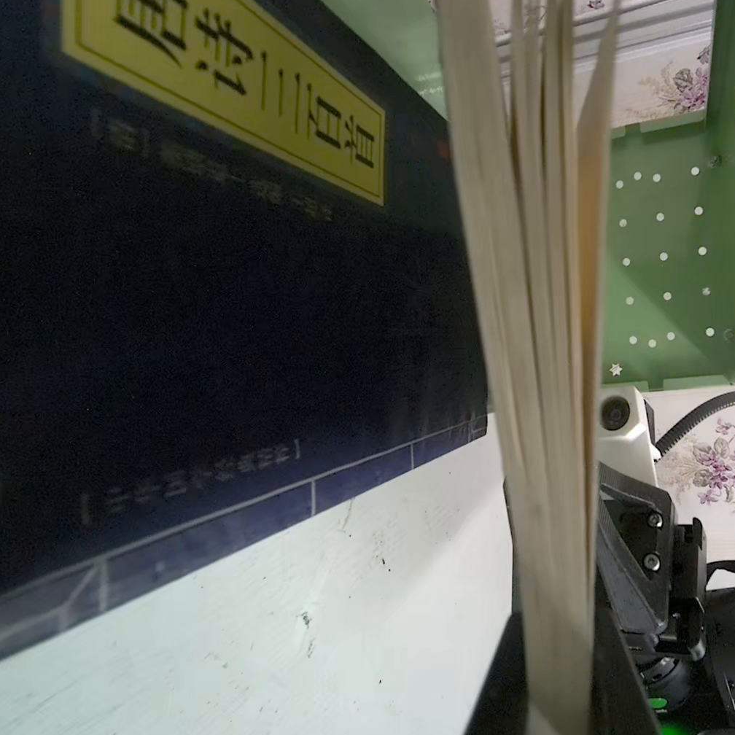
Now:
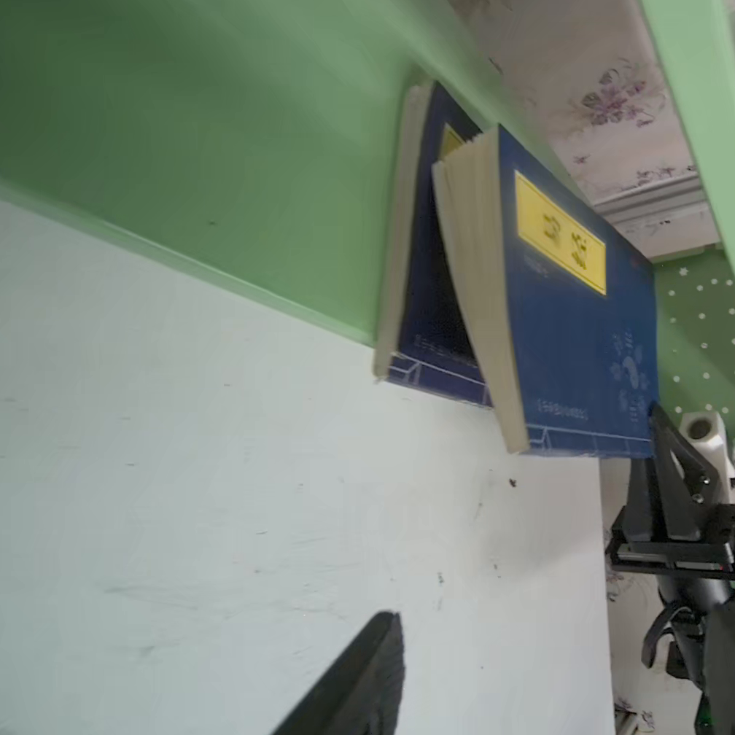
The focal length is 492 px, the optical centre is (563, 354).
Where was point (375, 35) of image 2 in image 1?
out of view
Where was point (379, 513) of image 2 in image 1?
[182, 592]
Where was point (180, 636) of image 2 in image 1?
out of view
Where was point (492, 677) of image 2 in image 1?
[394, 683]
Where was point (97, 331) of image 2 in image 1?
out of view
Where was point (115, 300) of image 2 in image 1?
out of view
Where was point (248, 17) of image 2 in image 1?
out of view
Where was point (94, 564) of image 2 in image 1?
out of view
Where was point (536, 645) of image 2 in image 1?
[443, 617]
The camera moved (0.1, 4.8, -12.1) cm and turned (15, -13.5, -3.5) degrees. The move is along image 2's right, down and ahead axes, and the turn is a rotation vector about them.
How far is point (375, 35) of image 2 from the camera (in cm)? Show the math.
In image 1: out of view, so can't triangulate
Depth ≈ 21.9 cm
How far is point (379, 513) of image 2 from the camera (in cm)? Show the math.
In image 1: (182, 592)
Lens distortion: small, but non-square pixels can throw off triangulation
Depth ≈ 34.9 cm
